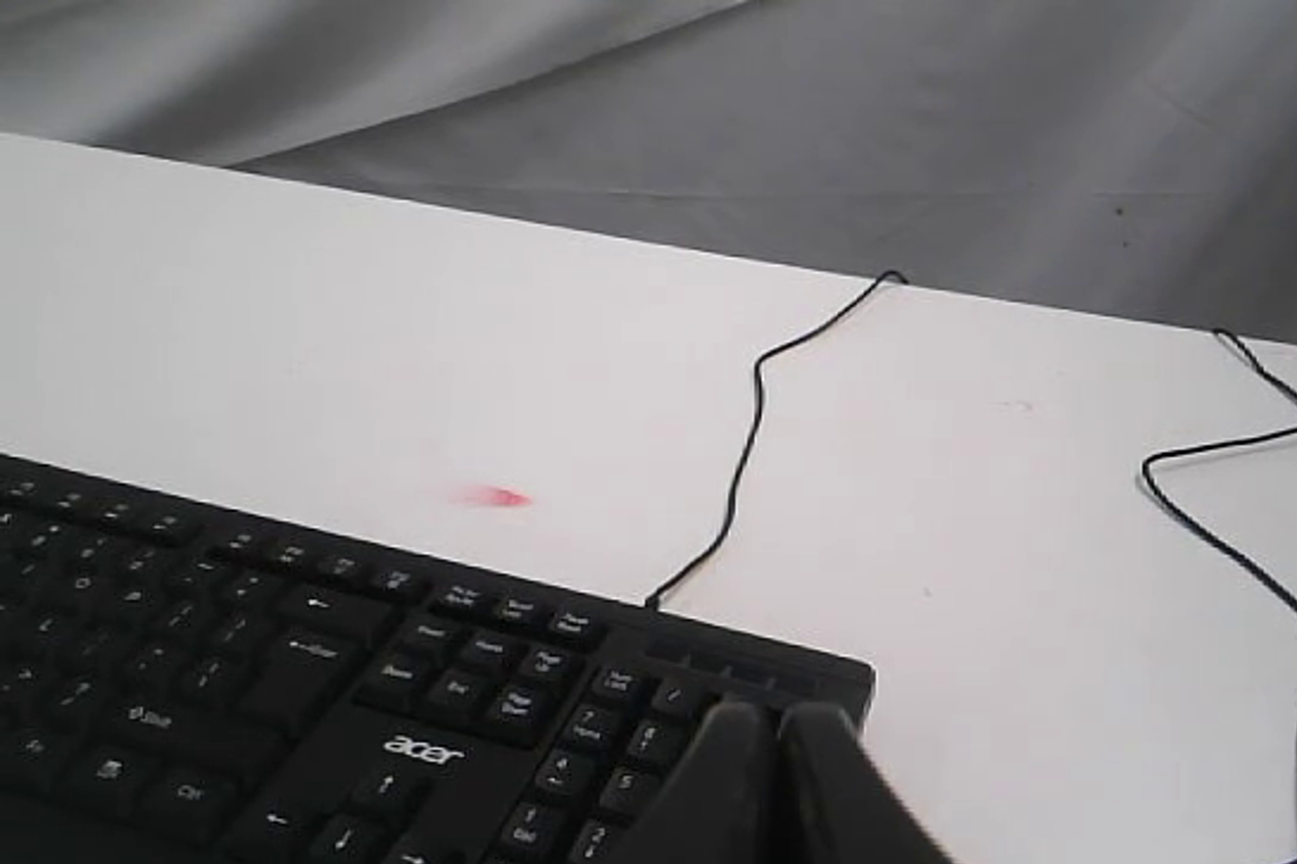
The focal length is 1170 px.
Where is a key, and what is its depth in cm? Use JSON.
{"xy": [186, 803], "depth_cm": 30.0}
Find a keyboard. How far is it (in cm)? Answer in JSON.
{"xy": [329, 750], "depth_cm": 31.7}
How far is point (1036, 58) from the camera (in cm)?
110.6
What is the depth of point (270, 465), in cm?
47.6
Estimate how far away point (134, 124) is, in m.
1.29
